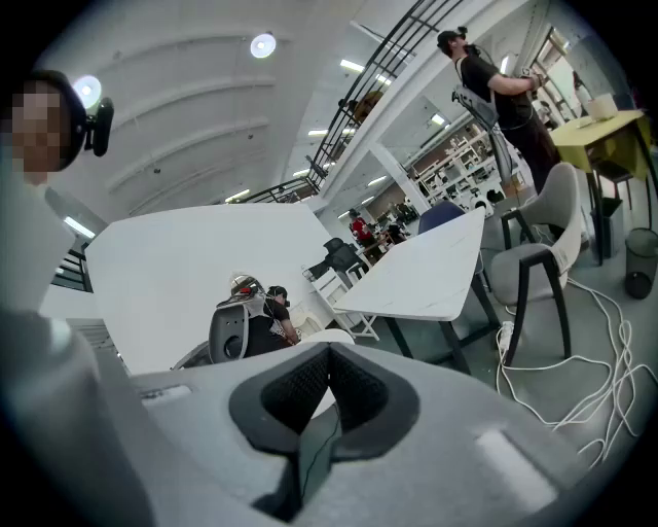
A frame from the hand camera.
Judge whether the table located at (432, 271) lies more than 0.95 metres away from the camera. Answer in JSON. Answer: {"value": false}
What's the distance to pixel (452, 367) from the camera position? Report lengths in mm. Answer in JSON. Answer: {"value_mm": 670}
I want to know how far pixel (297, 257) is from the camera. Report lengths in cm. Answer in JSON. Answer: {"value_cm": 237}
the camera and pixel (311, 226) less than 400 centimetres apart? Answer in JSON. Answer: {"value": true}
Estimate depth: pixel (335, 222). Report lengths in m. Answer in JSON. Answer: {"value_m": 5.86}
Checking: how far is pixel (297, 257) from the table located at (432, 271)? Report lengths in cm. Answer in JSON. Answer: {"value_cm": 208}
